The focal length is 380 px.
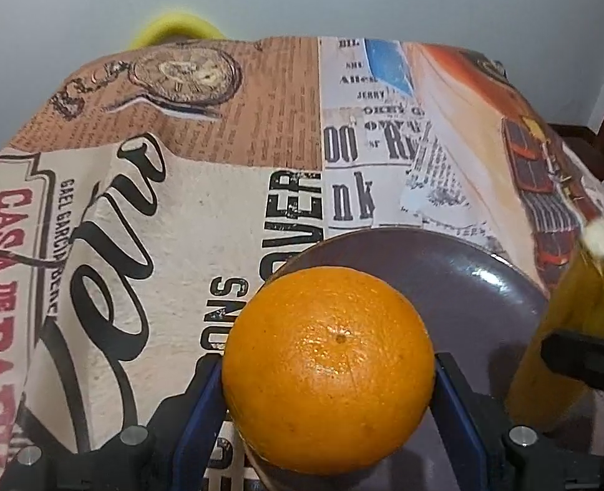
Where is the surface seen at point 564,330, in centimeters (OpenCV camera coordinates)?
(9.7, 3.1, 11.6)

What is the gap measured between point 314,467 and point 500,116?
0.406m

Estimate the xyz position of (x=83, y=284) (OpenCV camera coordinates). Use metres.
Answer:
(-0.123, 0.021, 0.191)

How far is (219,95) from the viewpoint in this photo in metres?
0.375

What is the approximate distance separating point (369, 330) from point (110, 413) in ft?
0.470

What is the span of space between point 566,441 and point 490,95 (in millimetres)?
394

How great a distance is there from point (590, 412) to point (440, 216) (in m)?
0.178

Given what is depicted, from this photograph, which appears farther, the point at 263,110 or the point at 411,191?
the point at 263,110

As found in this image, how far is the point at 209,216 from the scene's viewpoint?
0.268 meters

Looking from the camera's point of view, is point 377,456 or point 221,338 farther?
point 221,338

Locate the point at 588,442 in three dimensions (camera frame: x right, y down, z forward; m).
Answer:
(0.144, 0.099, 0.135)

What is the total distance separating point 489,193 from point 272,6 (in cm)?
102.5

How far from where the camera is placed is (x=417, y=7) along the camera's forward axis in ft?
3.579

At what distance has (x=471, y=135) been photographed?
0.343 metres

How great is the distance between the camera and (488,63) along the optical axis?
1.569 feet

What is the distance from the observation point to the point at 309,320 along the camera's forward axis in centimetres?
9.8

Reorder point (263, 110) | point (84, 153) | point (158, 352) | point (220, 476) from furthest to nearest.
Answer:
1. point (263, 110)
2. point (84, 153)
3. point (158, 352)
4. point (220, 476)

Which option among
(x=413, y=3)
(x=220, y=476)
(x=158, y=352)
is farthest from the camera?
(x=413, y=3)

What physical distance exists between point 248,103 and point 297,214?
0.165m

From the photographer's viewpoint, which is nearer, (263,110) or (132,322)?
(132,322)

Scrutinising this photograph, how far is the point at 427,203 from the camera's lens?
11.25 inches

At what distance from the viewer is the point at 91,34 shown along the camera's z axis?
89.6 cm

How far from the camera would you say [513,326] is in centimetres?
19.6
